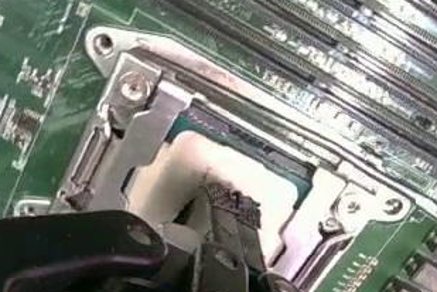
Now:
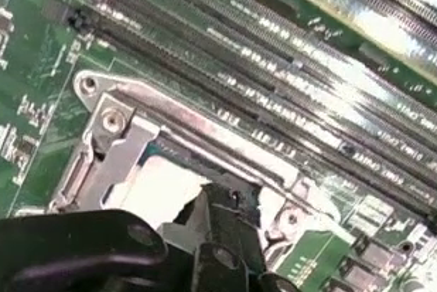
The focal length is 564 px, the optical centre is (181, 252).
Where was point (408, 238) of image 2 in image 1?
out of view
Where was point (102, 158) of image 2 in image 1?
[121, 134]
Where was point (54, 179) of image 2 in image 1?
[62, 162]
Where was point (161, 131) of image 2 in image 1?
[194, 99]
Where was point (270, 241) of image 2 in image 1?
[325, 235]
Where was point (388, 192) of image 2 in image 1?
out of view
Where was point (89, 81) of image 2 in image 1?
[105, 39]
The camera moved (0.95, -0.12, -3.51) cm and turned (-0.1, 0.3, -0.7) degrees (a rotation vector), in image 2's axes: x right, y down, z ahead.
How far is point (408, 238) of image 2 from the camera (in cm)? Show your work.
In image 1: out of view, so can't triangulate
Estimated depth ≈ 20.2 cm
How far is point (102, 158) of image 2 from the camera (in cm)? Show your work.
In image 1: (121, 134)
Lens distortion: small
Corrected for the turn = (121, 134) rotated by (0.1, -0.3, 0.7) degrees = (119, 132)
Parallax in y = 132 - 158 = -26 px
Pixels from centre = 132 - 252 = -120 px
Depth = (focal length × move down - pixels from centre × move ahead) / parallax = (564 × (-0.12) - (-120) × (-3.51)) / (-26) = (-67.68 - 421.2) / (-26) = -488.88 / (-26) = 18.8 cm
